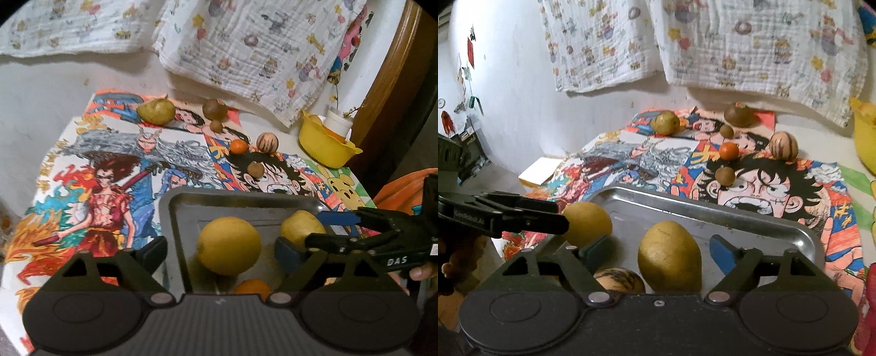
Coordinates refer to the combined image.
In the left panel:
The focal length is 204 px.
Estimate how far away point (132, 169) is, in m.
0.237
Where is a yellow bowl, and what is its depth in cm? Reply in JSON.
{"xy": [324, 145], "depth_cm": 48.9}
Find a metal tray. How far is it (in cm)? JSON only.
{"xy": [247, 204], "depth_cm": 28.5}
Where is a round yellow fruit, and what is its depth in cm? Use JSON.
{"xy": [229, 246], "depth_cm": 16.5}
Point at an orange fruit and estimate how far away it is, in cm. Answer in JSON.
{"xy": [253, 288], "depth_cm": 15.8}
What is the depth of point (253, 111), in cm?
54.6
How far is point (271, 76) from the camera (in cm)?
45.8
